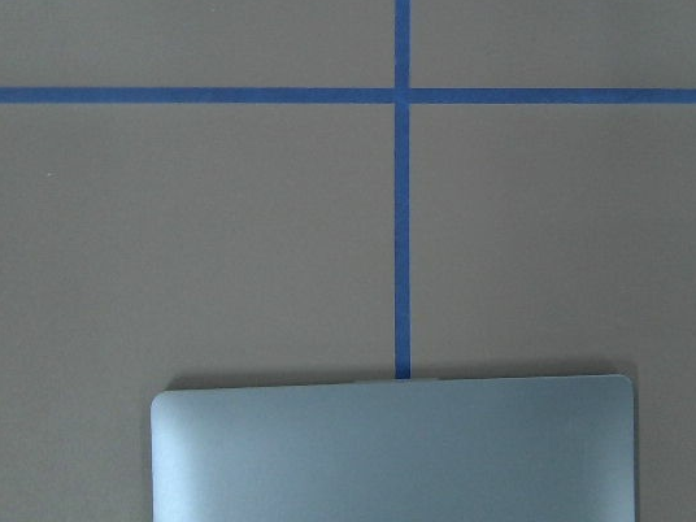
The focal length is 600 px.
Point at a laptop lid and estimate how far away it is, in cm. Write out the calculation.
Position in the image: (534, 447)
Endpoints: (152, 448), (633, 448)
Apparent size = 633 − 152 = 481 px
Actual size ≈ 29.6 cm
Depth = focal length × actual size ÷ apparent size = 600 × 29.6 ÷ 481 = 36.9 cm
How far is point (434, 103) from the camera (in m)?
0.383
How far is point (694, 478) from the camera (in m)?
0.394
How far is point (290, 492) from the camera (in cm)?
36.8
